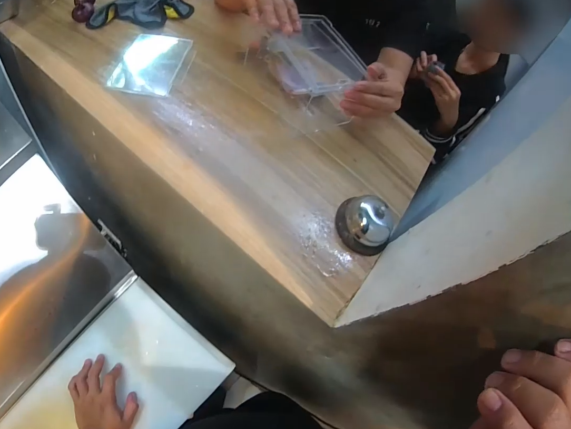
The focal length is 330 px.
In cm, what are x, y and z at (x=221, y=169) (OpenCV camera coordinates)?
(-8.2, -5.9, 41.2)

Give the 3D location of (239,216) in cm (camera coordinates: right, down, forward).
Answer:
(-5.5, 0.3, 39.2)

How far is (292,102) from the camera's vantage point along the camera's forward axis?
0.496 metres

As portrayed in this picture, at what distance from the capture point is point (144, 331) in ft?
1.897

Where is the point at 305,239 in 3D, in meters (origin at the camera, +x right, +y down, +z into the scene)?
(0.025, 0.030, 0.403)

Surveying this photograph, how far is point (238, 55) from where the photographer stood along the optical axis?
521mm

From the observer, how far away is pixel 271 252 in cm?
38.4

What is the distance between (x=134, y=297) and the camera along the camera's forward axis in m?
0.603

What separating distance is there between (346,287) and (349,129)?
25.5 cm

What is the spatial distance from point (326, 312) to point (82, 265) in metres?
0.452

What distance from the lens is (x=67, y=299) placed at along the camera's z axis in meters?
0.510

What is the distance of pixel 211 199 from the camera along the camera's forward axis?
0.390 metres

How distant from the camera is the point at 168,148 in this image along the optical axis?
0.404 metres

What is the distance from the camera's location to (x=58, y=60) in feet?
1.418
